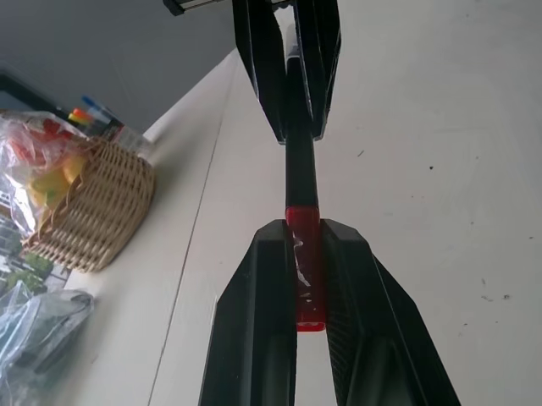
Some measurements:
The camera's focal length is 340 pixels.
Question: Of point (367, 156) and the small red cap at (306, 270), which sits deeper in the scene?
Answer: point (367, 156)

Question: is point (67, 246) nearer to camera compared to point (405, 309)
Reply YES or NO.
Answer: NO

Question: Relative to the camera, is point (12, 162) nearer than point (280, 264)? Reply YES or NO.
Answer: NO

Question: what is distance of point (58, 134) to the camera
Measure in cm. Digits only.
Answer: 41.5

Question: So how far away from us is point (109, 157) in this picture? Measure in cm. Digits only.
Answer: 45.1

